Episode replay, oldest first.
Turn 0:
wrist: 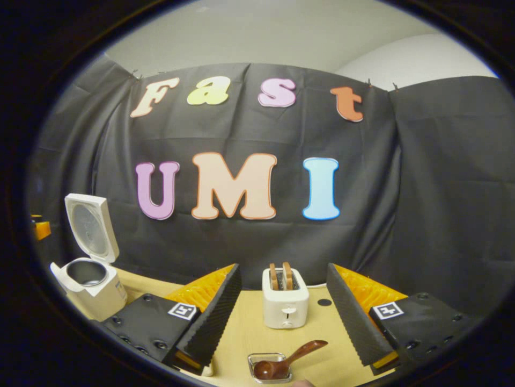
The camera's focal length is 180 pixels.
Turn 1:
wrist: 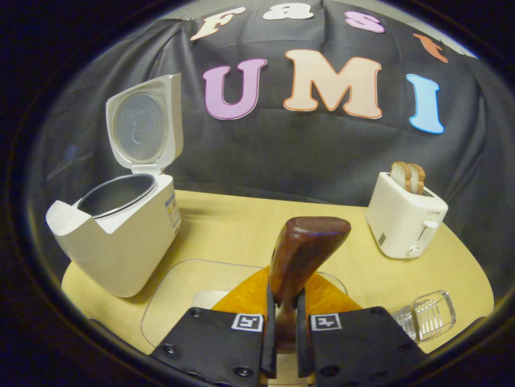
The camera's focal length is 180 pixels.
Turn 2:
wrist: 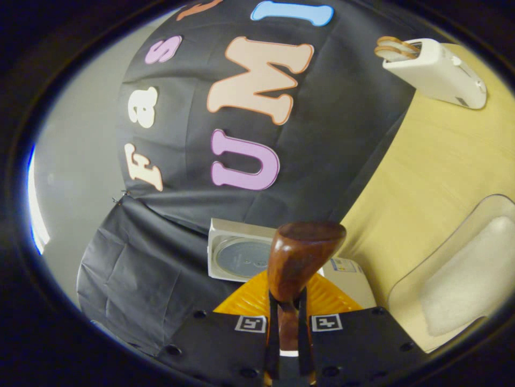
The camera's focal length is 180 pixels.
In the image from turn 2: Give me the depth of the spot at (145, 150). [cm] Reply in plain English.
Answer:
Close to 74.8cm.
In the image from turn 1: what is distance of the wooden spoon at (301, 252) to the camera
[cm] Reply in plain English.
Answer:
Somewhere near 6.9cm.
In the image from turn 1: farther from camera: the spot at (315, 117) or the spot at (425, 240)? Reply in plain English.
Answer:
Looks like the spot at (315, 117).
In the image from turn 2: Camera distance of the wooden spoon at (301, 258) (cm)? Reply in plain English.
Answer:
About 7.1cm.
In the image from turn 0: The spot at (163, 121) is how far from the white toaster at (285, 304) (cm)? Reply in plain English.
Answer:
My estimate is 98.8cm.
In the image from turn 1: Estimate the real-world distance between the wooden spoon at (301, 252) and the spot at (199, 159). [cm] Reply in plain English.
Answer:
I'd say 73.3cm.
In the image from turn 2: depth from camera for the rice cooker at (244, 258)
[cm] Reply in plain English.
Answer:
Maybe 37.1cm.
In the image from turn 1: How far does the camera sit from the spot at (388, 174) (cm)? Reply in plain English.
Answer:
I'd estimate 36.8cm.
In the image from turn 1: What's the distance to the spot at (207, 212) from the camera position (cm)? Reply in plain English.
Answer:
Depth: 51.0cm.
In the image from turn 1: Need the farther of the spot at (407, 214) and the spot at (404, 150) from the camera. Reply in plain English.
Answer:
I'd go with the spot at (404, 150).
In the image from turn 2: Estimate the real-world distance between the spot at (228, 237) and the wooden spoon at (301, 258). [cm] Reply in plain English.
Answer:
Estimated: 29.2cm.
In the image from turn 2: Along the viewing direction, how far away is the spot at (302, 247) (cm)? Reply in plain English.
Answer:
The camera is 6.9cm from the spot at (302, 247).
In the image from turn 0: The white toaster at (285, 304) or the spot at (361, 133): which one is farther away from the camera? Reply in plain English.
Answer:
The spot at (361, 133) is further away.
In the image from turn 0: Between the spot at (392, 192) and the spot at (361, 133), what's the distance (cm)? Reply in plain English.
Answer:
Close to 39.1cm.
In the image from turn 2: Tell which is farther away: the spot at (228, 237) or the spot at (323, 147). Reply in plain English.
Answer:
The more distant is the spot at (323, 147).
